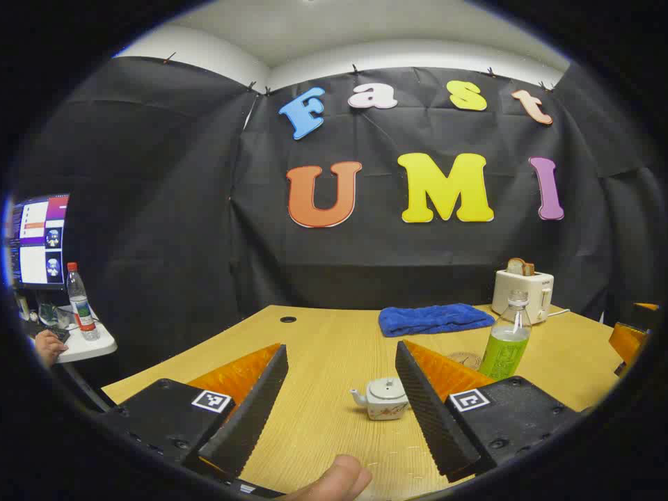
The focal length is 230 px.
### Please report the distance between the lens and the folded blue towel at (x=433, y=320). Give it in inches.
20in, roughly.

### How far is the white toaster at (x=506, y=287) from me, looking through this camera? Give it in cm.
Estimated at 50cm.

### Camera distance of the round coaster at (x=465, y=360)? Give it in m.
0.34m or so.

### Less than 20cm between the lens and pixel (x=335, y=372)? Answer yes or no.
no

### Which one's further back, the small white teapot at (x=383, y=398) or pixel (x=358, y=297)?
Pixel (x=358, y=297) is the more distant one.

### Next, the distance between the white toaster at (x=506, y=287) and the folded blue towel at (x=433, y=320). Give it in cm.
Around 26cm.

